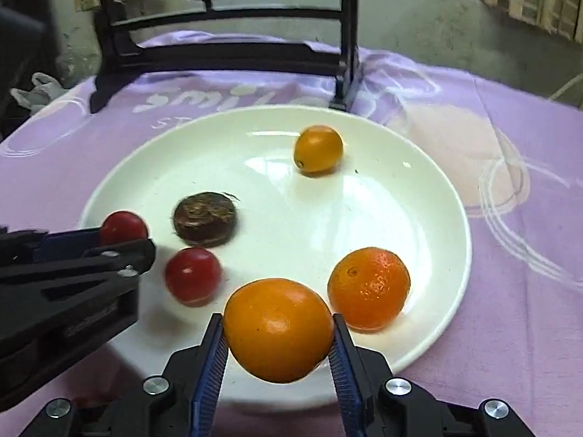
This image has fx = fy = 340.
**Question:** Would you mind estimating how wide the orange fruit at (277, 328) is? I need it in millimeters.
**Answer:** 35 mm

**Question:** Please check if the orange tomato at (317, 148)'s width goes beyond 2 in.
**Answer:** No

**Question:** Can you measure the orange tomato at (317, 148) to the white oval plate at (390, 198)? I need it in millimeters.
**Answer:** 66 mm

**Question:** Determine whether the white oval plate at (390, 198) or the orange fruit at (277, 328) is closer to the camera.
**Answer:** The orange fruit

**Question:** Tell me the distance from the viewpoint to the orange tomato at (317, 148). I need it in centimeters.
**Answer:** 24.8 cm

